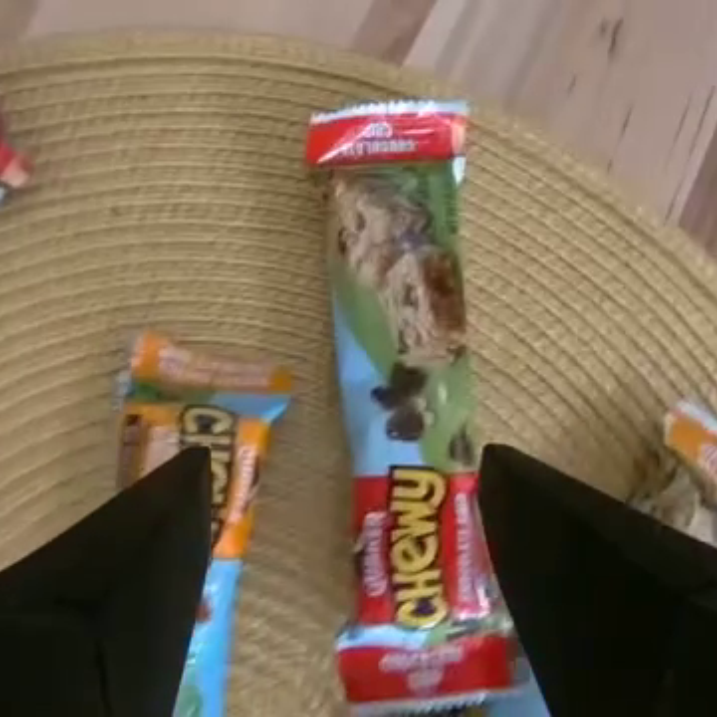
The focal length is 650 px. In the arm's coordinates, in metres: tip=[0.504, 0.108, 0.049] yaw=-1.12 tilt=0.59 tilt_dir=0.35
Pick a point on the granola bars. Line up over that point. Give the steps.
Granola bars: pixel (405, 399)
Going straight down, the gripper lands at: (311, 481)
Error right in the picture ≈ 0.019 m
Error up in the picture ≈ 0.019 m
Picture right, in the arm's axes = (cos(yaw), sin(yaw)) = (cos(-1.12), sin(-1.12)) = (0.436, -0.900)
Picture up, in the arm's axes = (-sin(yaw), cos(yaw)) = (0.900, 0.436)
Move = error right × picture right + error up × picture up = 0.019 × (0.436, -0.900) + 0.019 × (0.900, 0.436) = (0.025, -0.009) m
Goal = tip + move = (0.504, 0.108) + (0.025, -0.009) = (0.529, 0.099) m
Distance to move = √(0.025² + (-0.009)²) = 0.027 m
Already lined up (within 0.02 m)? 0.027 ≥ 0.02, so no
